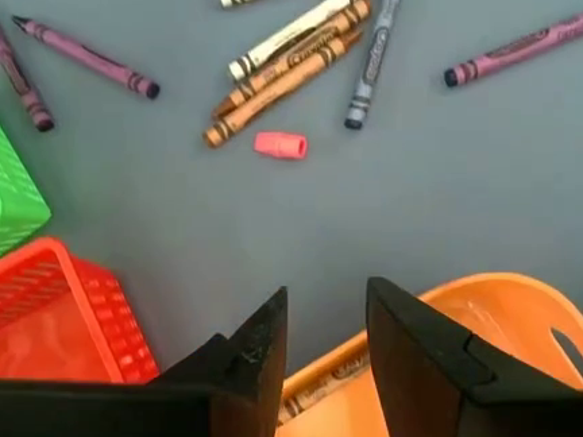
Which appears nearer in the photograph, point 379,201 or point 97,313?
point 97,313

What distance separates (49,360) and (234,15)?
19.4cm

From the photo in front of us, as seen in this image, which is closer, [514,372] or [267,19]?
[514,372]

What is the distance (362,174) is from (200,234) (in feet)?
0.273

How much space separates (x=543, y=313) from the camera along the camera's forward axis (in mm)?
145

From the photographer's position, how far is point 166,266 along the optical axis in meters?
0.213

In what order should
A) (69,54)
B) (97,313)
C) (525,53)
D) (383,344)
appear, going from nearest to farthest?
1. (383,344)
2. (97,313)
3. (525,53)
4. (69,54)

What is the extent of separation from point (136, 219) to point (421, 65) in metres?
0.157

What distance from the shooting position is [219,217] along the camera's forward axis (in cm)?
21.3

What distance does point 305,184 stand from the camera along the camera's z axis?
0.210 metres

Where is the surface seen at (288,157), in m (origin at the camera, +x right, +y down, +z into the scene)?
(-0.002, -0.029, 0.208)

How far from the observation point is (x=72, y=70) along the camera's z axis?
8.88 inches

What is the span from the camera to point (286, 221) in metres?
0.210

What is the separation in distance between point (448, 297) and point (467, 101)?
95 millimetres

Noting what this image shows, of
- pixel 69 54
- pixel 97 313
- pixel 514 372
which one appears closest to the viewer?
pixel 514 372

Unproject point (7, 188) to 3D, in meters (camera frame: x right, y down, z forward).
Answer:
(-0.124, -0.013, 0.185)

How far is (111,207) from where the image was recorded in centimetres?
21.8

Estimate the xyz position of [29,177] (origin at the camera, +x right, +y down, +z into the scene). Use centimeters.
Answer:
(-13.5, -2.1, 21.9)

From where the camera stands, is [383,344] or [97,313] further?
[97,313]

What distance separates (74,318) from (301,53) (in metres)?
0.168

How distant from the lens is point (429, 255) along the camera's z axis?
203mm

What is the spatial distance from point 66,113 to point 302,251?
0.142 m

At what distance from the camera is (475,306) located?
0.183 m
